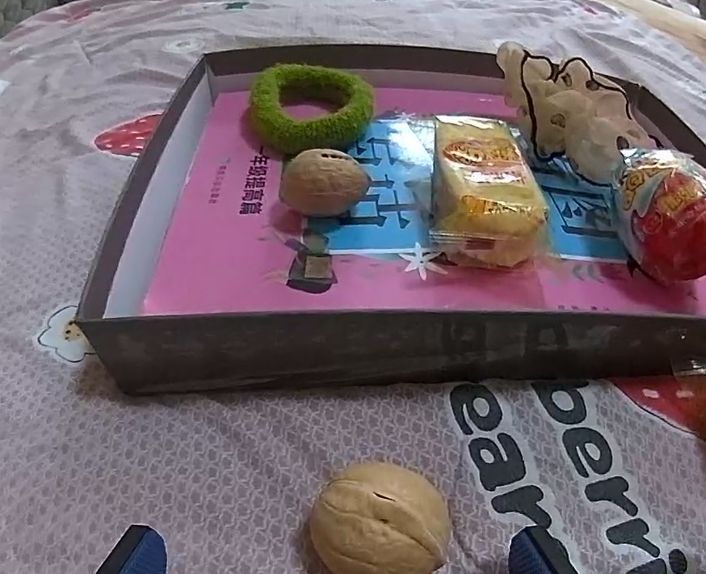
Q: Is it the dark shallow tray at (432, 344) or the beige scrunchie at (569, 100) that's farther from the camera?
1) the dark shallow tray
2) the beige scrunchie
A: 2
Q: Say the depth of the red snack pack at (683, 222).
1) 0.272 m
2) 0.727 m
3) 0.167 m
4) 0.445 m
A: 3
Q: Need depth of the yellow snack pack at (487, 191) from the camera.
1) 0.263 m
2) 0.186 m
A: 2
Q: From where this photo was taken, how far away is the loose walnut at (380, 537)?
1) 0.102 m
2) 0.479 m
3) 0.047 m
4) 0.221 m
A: 1
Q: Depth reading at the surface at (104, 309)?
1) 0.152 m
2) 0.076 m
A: 1
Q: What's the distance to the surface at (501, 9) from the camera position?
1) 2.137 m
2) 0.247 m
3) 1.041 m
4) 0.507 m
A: 4
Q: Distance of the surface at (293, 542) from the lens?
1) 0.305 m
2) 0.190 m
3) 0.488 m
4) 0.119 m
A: 4
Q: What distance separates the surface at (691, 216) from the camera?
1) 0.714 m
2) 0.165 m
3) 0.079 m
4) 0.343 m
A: 2
